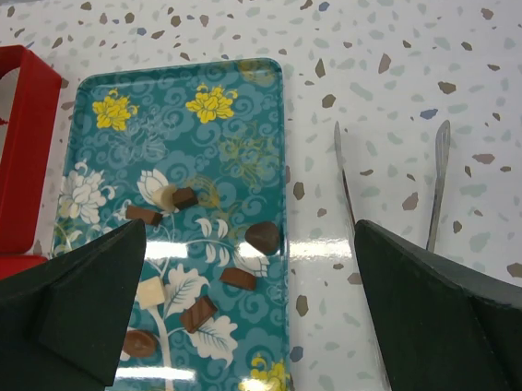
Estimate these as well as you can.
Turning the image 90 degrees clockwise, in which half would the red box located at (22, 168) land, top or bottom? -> top
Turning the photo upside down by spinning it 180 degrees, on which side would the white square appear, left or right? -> right
